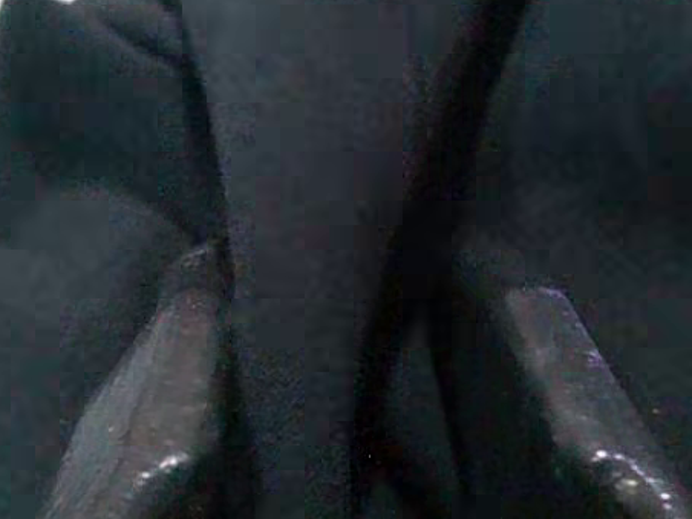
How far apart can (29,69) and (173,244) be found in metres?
0.04

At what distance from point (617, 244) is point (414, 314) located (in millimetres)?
35

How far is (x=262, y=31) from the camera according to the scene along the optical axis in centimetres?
7.5

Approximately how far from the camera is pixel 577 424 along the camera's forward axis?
0.198 feet

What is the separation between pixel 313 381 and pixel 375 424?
0.061 feet

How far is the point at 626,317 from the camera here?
0.09 m

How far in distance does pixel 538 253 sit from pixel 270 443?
2.05 inches

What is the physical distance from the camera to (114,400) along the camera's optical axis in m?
0.06

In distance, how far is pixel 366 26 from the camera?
8.2 centimetres

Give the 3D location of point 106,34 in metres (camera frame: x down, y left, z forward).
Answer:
(-0.035, 0.038, 0.093)

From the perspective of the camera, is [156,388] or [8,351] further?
[8,351]

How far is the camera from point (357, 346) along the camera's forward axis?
0.244ft

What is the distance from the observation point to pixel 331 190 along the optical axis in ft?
0.24

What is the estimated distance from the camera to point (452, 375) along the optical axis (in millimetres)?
82

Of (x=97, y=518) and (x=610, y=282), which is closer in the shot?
(x=97, y=518)

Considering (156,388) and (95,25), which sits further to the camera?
(95,25)

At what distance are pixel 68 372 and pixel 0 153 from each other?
0.04 m

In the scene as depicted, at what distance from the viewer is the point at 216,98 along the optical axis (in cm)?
7.3

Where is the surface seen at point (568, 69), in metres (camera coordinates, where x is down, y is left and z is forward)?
(-0.030, -0.035, 0.099)

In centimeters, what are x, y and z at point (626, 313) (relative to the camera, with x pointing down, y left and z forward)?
(0.8, -4.0, 9.3)

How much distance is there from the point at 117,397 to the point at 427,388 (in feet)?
0.14
